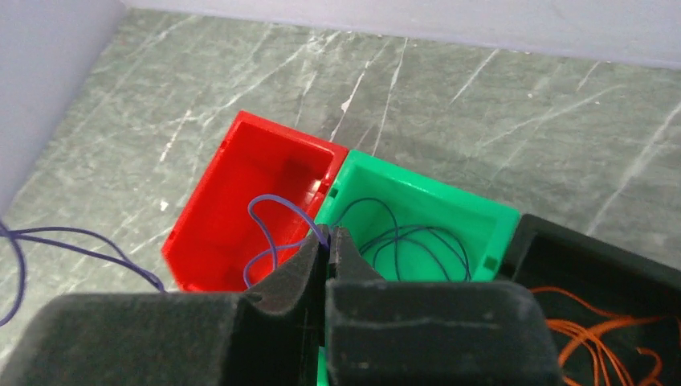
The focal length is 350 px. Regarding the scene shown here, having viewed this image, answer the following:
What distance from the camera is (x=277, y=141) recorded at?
30.9cm

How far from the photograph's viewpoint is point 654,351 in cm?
21.2

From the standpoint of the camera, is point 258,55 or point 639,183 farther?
point 258,55

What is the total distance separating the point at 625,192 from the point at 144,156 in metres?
0.523

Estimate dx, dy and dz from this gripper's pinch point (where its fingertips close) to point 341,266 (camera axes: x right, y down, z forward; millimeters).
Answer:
(4, 2, -52)

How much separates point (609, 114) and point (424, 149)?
0.145m

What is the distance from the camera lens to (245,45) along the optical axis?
0.460 meters

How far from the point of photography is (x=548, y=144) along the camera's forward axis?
0.280 m

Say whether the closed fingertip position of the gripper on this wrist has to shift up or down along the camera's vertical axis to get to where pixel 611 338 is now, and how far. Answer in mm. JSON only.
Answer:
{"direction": "down", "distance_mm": 76}

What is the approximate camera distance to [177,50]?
51.4 cm

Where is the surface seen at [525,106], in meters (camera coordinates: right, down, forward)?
(0.153, -0.073, 0.297)

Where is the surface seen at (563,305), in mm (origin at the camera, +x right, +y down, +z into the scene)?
(151, 80, 241)

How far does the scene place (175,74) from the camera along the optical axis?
498mm

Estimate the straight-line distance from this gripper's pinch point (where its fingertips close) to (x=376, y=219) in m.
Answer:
0.163

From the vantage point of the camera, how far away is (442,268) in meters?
0.278

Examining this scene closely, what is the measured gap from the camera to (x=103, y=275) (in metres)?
0.425

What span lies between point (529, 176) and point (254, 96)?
12.35 inches

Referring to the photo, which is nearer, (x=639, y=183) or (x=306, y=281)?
(x=306, y=281)

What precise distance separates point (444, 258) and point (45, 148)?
655 mm

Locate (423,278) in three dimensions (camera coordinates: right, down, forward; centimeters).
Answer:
(6.2, 7.1, 28.2)

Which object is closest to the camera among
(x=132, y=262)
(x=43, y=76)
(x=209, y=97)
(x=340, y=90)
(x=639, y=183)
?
(x=639, y=183)

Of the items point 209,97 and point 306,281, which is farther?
point 209,97

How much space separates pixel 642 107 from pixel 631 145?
3.2 cm

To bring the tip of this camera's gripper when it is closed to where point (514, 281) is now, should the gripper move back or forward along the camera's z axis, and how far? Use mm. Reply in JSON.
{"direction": "forward", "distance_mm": 40}

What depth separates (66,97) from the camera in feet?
1.957

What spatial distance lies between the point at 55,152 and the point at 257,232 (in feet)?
1.426

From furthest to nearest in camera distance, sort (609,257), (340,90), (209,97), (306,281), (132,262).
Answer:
(209,97), (132,262), (340,90), (609,257), (306,281)
